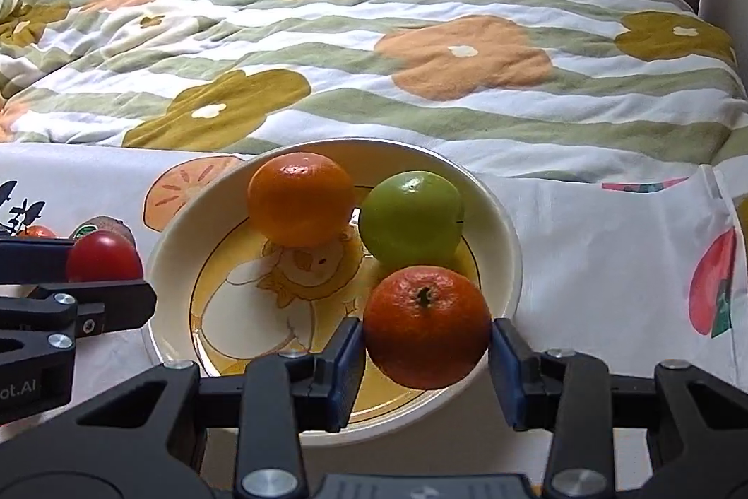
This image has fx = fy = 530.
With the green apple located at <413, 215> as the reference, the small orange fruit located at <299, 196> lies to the left in the picture.
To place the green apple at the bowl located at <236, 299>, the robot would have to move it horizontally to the left in the image.
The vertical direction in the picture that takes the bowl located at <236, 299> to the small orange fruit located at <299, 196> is up.
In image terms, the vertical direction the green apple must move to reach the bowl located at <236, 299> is down.
